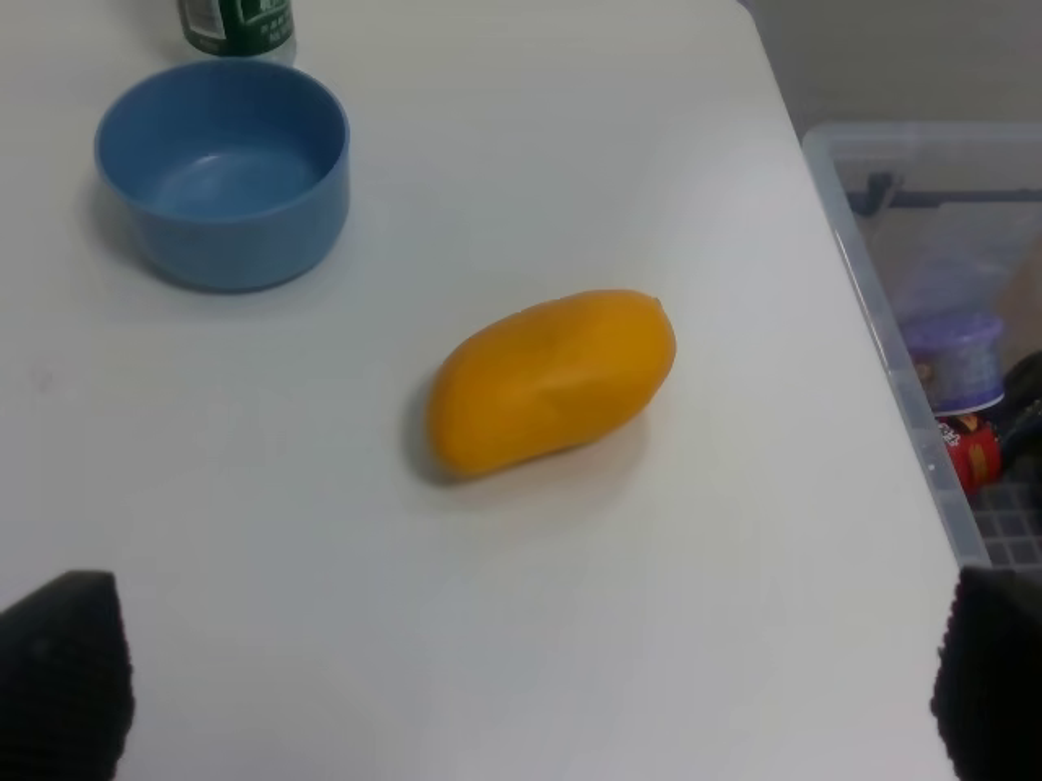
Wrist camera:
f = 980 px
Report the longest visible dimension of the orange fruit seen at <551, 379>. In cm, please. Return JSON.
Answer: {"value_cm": 11.4}
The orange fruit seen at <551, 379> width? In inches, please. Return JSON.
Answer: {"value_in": 2.5}
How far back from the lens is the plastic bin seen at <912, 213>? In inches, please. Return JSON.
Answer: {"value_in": 24.5}
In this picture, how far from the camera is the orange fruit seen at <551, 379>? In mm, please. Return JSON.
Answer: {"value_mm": 400}
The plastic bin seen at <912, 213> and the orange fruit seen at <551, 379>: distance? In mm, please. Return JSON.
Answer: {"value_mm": 341}
